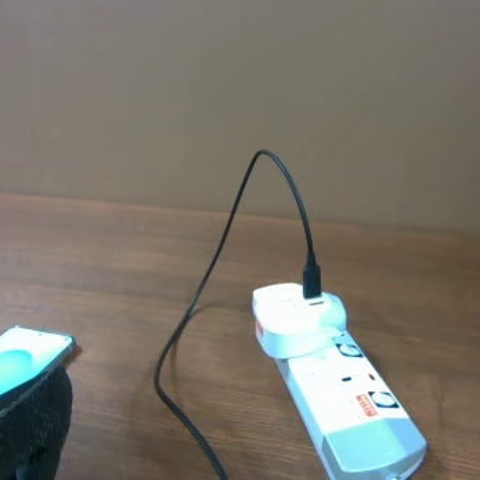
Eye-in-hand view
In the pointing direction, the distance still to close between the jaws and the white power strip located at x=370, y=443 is 0.126 m.
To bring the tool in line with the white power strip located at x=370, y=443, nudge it right.
